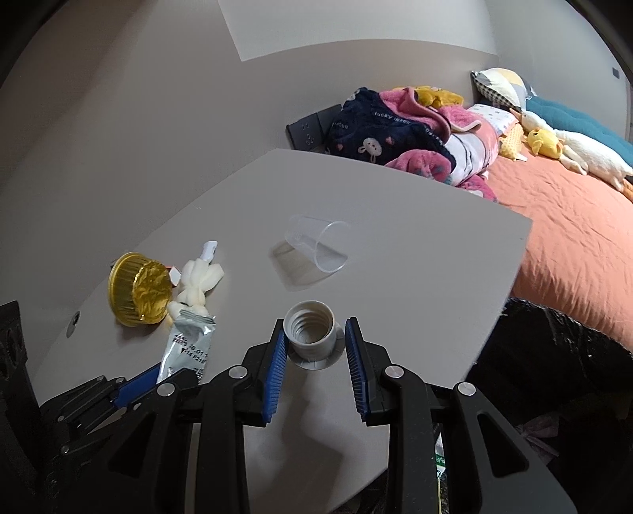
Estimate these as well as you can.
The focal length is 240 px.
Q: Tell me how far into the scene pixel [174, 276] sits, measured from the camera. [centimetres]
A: The camera is 25.2 cm from pixel [174, 276].
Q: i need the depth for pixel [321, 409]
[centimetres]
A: Maybe 13.3 cm.
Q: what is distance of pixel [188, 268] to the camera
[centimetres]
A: That's 22.3 cm.
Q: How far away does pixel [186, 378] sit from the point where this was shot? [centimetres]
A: That's 11.2 cm.
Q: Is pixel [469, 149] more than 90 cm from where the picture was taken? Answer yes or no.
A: No.
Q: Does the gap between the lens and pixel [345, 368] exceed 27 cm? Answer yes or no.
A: No.
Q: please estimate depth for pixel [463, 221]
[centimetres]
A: About 20.2 cm.
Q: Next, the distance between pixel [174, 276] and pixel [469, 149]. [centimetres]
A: Looks like 70.0 cm.
